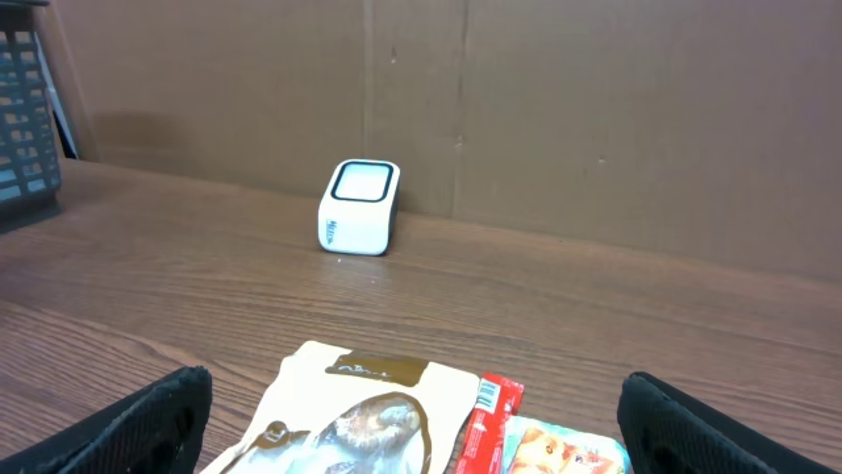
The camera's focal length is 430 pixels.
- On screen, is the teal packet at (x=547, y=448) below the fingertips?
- yes
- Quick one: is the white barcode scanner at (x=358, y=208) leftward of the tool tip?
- yes
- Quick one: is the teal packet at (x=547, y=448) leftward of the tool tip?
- no
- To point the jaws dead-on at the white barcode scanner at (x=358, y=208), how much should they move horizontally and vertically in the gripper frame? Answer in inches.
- left: 2.9 in; down: 4.5 in
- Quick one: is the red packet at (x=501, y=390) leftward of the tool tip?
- no
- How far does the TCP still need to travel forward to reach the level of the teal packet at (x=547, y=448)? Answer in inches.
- roughly 3.7 in
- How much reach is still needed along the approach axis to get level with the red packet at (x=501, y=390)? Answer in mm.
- roughly 179 mm
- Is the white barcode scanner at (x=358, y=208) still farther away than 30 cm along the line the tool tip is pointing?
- yes
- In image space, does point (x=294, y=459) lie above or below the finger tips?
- below
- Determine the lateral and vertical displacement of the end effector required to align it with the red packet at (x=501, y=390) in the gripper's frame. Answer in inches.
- right: 2.5 in; down: 6.9 in
